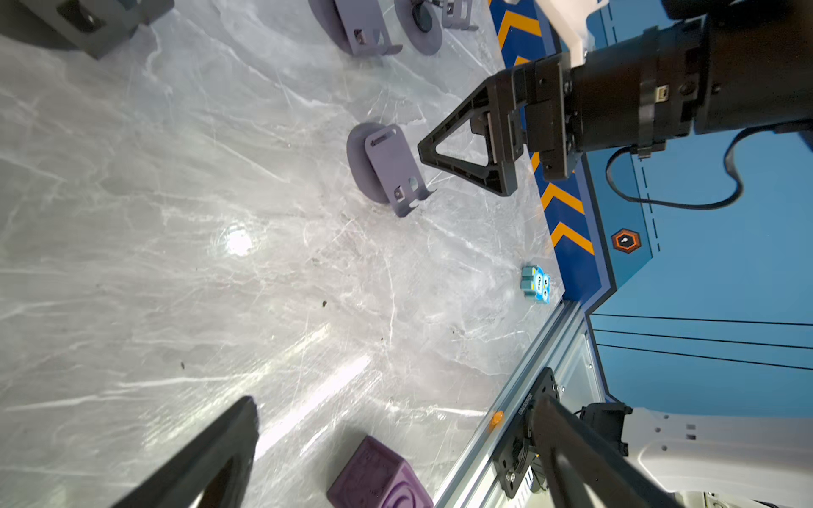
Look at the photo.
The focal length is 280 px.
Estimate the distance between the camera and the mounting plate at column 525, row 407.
About 43.5cm

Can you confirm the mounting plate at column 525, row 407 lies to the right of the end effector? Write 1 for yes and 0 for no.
1

